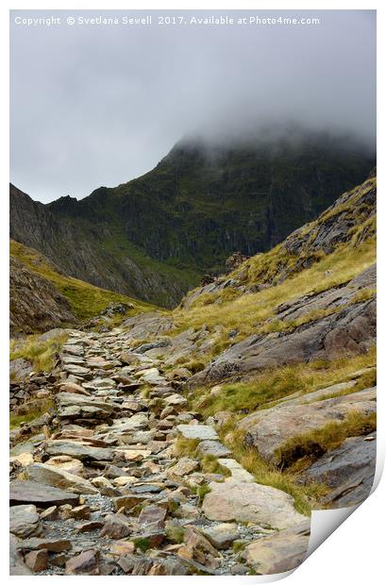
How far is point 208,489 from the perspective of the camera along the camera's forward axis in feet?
25.7

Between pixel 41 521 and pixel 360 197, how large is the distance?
37.5m

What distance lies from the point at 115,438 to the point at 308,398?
16.5ft

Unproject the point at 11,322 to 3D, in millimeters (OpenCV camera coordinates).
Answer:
(-15341, 2517, 37188)

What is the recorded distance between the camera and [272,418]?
364 inches

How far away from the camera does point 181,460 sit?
9422 mm

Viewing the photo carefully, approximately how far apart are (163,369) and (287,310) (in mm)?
6011

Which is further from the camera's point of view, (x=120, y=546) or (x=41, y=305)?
(x=41, y=305)

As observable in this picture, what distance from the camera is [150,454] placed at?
34.6ft

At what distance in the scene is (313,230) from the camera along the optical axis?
41.4 metres

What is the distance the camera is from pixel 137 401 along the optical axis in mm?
14961

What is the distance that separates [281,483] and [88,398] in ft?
27.7

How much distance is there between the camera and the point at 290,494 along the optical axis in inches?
286

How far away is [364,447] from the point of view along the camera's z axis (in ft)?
24.6

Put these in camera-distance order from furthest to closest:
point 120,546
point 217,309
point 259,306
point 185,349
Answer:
1. point 217,309
2. point 259,306
3. point 185,349
4. point 120,546

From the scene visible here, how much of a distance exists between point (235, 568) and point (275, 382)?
21.6 ft

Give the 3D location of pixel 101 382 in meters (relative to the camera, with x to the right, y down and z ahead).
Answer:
(-3.60, 3.54, 17.25)

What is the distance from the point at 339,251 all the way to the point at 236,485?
2744 centimetres

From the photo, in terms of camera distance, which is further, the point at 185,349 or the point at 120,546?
the point at 185,349

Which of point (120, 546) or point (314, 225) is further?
point (314, 225)

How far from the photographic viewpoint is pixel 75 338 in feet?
102

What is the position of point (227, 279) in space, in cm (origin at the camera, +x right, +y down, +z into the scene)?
(406, -148, 5106)

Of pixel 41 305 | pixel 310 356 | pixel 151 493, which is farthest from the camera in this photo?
pixel 41 305
